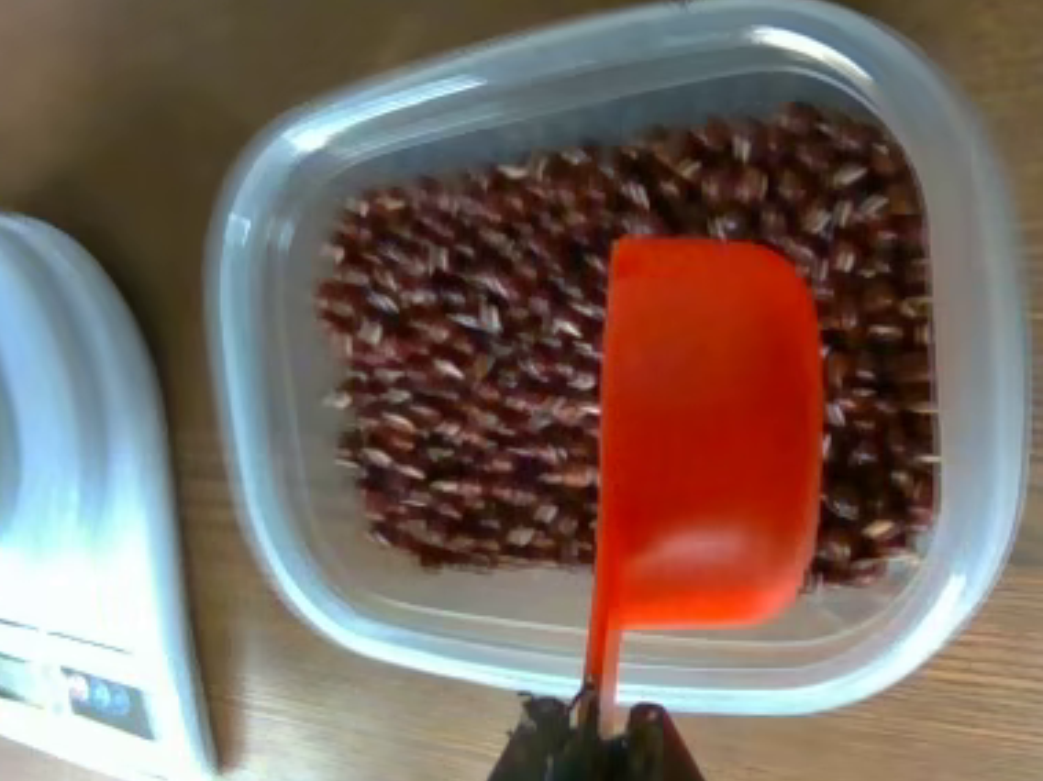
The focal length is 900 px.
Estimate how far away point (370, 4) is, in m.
0.263
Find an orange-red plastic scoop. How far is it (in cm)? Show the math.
Location: (714, 336)
Edge pixels: (602, 474), (819, 486)
Span in pixels = sqrt((819 - 602)^2 + (486 - 474)^2) = 217 px
Actual span: about 2.6 cm
Distance from the camera = focal length * actual span / span in pixels = 900 * 2.6 / 217 = 10.8 cm
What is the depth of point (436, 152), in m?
0.185
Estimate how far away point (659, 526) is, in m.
0.100
